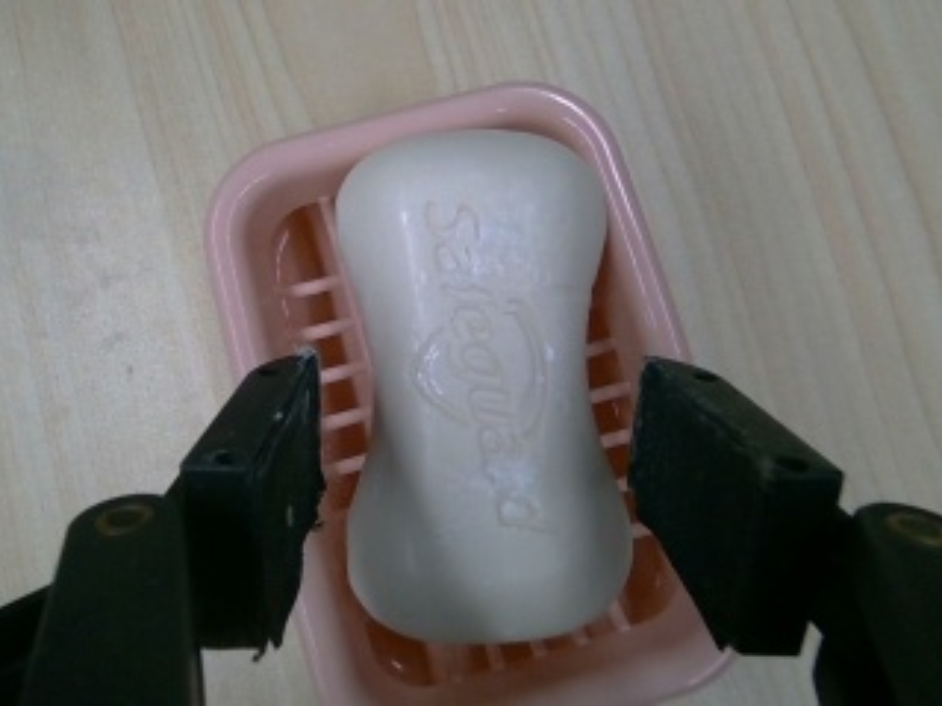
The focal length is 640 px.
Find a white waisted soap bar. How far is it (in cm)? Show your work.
Pixel: (490, 530)
Endpoints: (475, 130), (491, 639)
Span in pixels = sqrt((491 - 475)**2 + (639 - 130)**2) = 509 px
Physical span ~ 9.0 cm
Distance = focal length * physical span / span in pixels = 640 * 9.0 / 509 = 11.3 cm
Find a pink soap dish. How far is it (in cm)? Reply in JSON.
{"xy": [643, 654], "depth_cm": 12.0}
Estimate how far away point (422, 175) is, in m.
0.113
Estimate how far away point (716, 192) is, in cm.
16.1
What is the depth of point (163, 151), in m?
0.160
